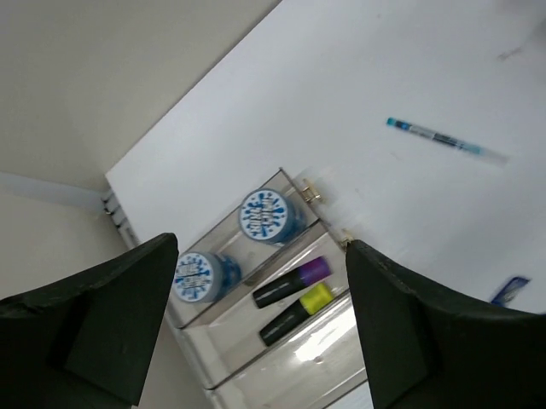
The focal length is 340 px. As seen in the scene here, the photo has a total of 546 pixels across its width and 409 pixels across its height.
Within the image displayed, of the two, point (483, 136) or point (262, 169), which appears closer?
point (483, 136)

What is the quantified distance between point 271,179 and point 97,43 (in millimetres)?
280

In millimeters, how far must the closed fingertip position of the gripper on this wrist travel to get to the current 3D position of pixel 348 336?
295

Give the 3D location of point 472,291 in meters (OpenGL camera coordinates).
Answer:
(0.215, -0.091, -0.359)

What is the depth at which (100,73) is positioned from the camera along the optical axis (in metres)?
0.447

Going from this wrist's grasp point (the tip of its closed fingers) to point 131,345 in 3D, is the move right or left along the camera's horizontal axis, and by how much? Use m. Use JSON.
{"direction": "left", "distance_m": 0.038}

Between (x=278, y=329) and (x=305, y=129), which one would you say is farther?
(x=305, y=129)

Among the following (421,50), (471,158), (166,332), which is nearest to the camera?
(471,158)

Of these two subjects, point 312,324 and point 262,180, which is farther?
point 262,180

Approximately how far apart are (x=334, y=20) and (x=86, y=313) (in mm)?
524

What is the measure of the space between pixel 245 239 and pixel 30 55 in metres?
0.338

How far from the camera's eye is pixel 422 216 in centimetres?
39.2

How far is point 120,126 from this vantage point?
0.535m

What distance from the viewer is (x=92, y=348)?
0.082m

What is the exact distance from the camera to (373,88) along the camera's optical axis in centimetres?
44.5

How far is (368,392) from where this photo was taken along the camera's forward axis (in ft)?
1.230

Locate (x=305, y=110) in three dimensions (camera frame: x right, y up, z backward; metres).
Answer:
(0.046, 0.138, -0.475)

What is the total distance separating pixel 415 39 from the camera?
0.438 metres

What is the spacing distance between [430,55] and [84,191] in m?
0.582

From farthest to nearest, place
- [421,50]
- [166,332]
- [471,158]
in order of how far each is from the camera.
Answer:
[166,332], [421,50], [471,158]

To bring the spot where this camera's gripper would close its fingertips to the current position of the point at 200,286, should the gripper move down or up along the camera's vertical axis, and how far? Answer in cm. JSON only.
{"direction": "down", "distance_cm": 7.7}

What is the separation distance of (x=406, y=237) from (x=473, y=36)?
26.6 cm

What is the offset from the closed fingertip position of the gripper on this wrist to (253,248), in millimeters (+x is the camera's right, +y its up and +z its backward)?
(-20, -39, -311)

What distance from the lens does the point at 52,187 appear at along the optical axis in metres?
0.533

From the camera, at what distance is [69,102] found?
0.454 m

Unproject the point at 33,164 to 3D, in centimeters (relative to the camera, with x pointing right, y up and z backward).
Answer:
(-35.7, 6.4, -49.5)

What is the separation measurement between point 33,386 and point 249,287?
382 millimetres
